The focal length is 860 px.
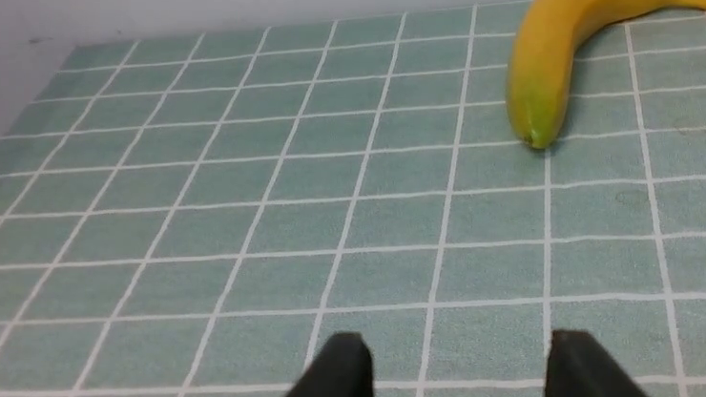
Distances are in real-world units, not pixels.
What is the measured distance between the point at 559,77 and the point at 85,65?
0.332m

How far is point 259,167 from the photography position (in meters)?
0.461

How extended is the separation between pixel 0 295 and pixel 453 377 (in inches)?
8.82

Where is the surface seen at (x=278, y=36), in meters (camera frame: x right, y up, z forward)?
(-0.049, 0.107, 0.574)

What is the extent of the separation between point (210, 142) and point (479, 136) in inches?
6.01

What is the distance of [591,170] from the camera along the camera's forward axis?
1.302 feet

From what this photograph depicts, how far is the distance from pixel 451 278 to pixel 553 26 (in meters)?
0.161

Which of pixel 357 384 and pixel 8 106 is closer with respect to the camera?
pixel 357 384

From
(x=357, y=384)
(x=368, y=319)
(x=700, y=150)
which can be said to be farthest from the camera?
(x=700, y=150)

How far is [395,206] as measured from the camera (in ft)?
1.342

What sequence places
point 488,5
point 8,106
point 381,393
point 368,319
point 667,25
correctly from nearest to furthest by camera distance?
point 381,393, point 368,319, point 667,25, point 488,5, point 8,106

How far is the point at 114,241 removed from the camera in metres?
0.436

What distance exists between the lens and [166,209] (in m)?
0.447

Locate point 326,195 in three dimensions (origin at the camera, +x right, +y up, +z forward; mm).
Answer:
(-13, 2, 428)

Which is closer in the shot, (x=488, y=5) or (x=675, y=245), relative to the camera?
(x=675, y=245)

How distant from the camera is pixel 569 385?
97mm

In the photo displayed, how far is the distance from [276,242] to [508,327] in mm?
124

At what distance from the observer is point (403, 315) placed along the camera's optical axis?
352 millimetres

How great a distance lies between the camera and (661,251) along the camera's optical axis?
34.8cm

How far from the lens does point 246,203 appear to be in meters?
0.437

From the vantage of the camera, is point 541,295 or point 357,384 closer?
point 357,384

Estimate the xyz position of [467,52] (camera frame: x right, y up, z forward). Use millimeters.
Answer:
(68, 87, 507)

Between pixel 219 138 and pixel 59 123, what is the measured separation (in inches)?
4.47
